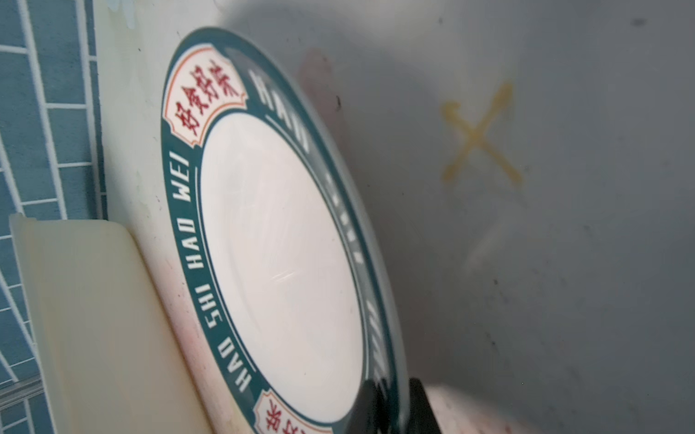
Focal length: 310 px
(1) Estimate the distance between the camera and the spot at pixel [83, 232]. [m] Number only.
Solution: 0.381
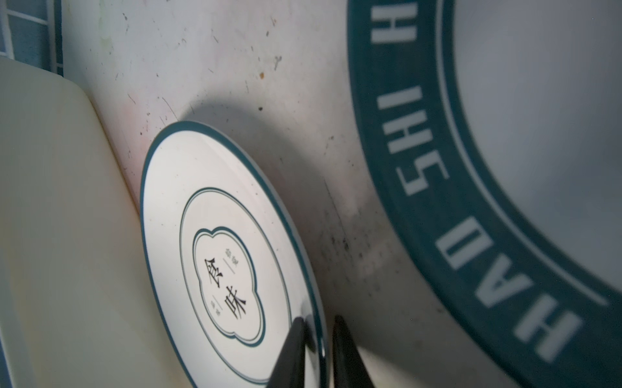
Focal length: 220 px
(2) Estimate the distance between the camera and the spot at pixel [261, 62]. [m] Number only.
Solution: 0.098
